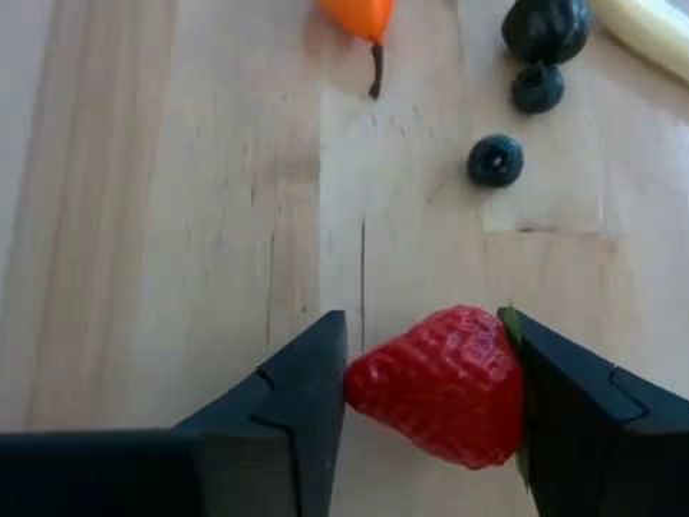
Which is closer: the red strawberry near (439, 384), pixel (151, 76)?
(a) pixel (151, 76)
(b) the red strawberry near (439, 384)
b

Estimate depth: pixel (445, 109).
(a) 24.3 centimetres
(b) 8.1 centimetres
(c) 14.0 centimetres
c

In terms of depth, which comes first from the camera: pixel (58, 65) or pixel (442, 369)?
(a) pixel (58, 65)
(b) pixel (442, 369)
b

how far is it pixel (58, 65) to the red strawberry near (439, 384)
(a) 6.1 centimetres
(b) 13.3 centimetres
b

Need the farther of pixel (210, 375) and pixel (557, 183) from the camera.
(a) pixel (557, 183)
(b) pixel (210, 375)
a

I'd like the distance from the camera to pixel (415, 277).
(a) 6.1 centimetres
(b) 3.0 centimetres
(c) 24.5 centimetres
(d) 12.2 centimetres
d

